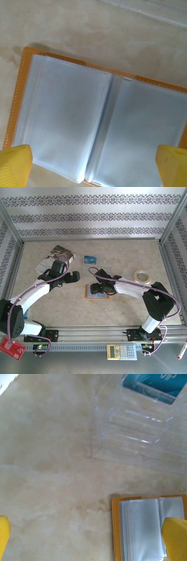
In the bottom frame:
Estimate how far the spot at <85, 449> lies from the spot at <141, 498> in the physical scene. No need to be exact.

Roughly 124 millimeters.

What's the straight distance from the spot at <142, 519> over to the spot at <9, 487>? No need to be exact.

Estimated: 197 millimeters.

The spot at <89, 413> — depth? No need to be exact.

It's 245 millimeters away.

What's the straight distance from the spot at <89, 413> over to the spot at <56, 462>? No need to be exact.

Straight line: 98 millimeters.

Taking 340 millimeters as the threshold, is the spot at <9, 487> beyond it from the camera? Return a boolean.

false

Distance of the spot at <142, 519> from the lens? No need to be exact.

Somewhere near 241 millimeters.

